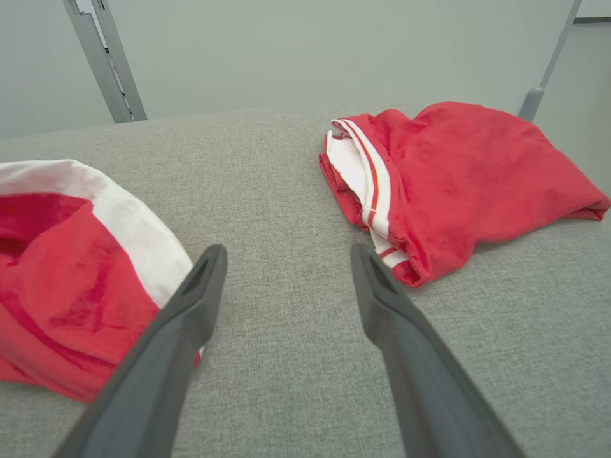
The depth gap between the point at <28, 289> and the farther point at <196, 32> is 46.1cm.
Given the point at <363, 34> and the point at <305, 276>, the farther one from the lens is the point at <363, 34>.
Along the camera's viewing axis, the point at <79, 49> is 56.6cm out.
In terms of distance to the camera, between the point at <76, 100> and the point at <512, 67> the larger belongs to the point at <512, 67>.
